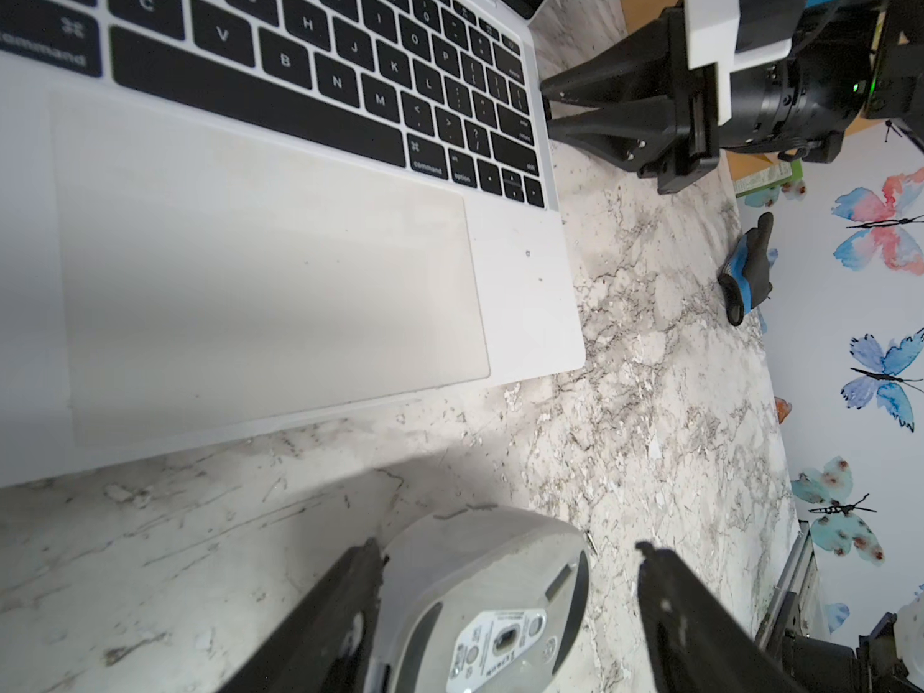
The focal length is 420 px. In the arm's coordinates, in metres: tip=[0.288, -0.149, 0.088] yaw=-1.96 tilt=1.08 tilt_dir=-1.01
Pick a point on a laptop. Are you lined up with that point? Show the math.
Laptop: at (235, 209)
Spot straight below the gripper: (343, 538)
Gap right in the picture ≈ -0.054 m
Gap up in the picture ≈ 0.094 m
Picture right, in the arm's axes = (cos(yaw), sin(yaw)) = (cos(-1.96), sin(-1.96)) = (-0.379, -0.925)
Picture up, in the arm's axes = (-sin(yaw), cos(yaw)) = (0.925, -0.379)
Move = gap right · picture right + gap up · picture up = -0.054 · (-0.379, -0.925) + 0.094 · (0.925, -0.379) = (0.107, 0.014) m
New position = tip + move = (0.288, -0.149) + (0.107, 0.014) = (0.395, -0.135) m
Distance to move = √(0.107² + 0.014²) = 0.108 m
Lined up (within 0.02 m)? 0.108 ≥ 0.02, so no
